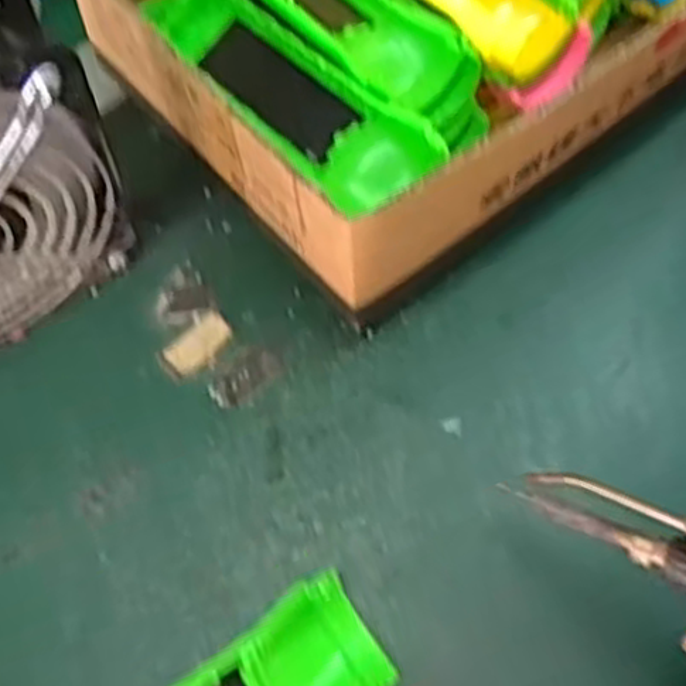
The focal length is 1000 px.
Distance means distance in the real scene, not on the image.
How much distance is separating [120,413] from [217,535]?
69 mm

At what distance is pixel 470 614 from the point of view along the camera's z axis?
410mm

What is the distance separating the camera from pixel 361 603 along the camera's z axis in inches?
16.00

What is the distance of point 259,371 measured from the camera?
0.446 meters

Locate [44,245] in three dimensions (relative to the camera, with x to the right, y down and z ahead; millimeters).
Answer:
(-121, -41, 416)

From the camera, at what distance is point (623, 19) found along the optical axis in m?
0.500

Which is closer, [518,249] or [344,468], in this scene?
[344,468]

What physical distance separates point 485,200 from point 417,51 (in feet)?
0.240

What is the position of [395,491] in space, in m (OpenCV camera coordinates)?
(0.023, 0.062, 0.426)

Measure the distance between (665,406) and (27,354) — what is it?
0.934ft

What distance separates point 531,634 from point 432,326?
0.456ft

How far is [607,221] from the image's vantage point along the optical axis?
47.9 cm

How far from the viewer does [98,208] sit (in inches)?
16.53

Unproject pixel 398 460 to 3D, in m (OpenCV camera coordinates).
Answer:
(0.024, 0.050, 0.432)

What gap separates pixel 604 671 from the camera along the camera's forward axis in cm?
40.7

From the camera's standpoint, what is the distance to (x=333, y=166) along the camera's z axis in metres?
0.417

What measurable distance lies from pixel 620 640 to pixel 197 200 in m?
0.277

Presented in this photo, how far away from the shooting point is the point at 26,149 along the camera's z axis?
0.362 m

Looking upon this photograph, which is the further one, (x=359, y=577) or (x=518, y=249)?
(x=518, y=249)

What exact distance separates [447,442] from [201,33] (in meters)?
0.218

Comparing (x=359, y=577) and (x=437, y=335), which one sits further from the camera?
(x=437, y=335)
